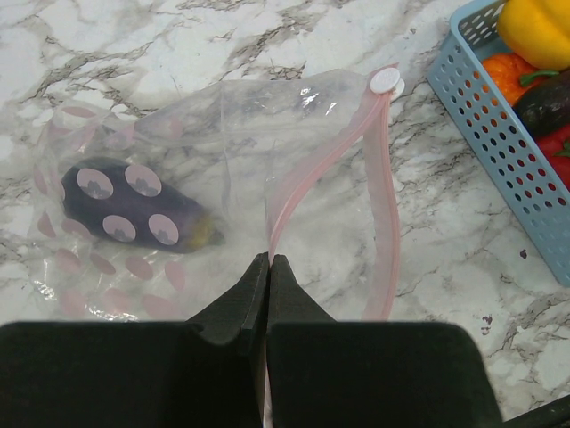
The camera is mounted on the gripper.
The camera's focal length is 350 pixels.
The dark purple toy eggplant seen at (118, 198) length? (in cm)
about 14.7 cm

